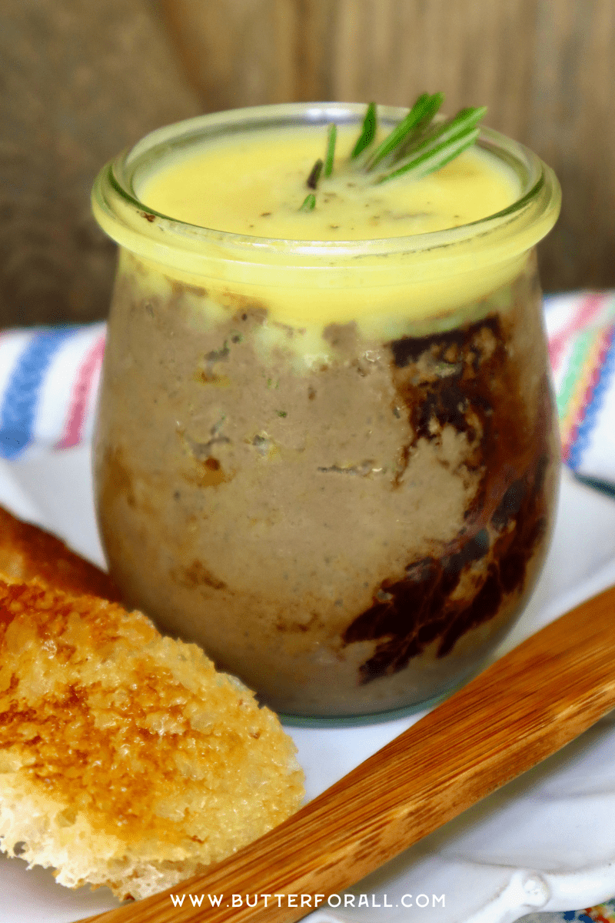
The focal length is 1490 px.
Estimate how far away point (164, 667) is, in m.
0.217
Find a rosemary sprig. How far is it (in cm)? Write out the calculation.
Location: (403, 143)
Endpoints: (306, 180), (485, 111)
Size in the image = √((485 − 306)² + (180 − 111)²) = 192 px
True size ≈ 3.1 cm
Distance from the camera = focal length × true size ÷ size in the image = 1490 × 3.1 ÷ 192 = 24.1 cm
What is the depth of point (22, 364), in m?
0.354
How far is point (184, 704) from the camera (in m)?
0.214
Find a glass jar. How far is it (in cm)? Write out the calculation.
Location: (328, 437)
Endpoints: (259, 109), (383, 709)
Size in the image = √((383 − 259)² + (709 − 109)²) = 613 px
True size ≈ 9.0 cm
Distance from the camera = focal length × true size ÷ size in the image = 1490 × 9.0 ÷ 613 = 21.9 cm
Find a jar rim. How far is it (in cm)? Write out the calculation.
Location: (314, 254)
Endpoints: (92, 191), (557, 206)
Size in the image = √((557 − 92)² + (206 − 191)²) = 465 px
True size ≈ 6.8 cm
Distance from the camera = focal length × true size ÷ size in the image = 1490 × 6.8 ÷ 465 = 21.8 cm
